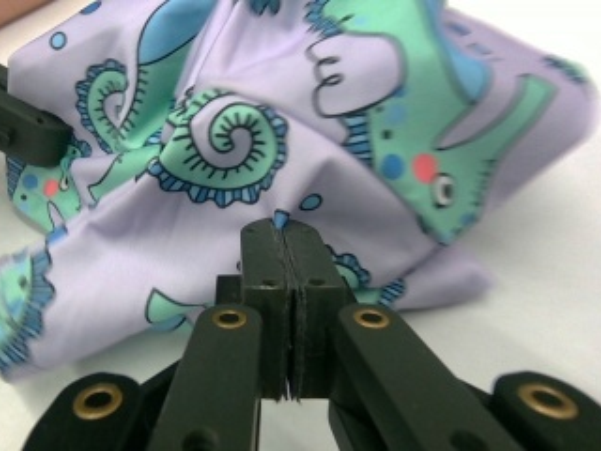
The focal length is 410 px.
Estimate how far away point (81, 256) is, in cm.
11.0
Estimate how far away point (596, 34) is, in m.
0.201
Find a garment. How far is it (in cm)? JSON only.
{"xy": [359, 117], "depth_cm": 11.3}
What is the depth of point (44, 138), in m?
0.151
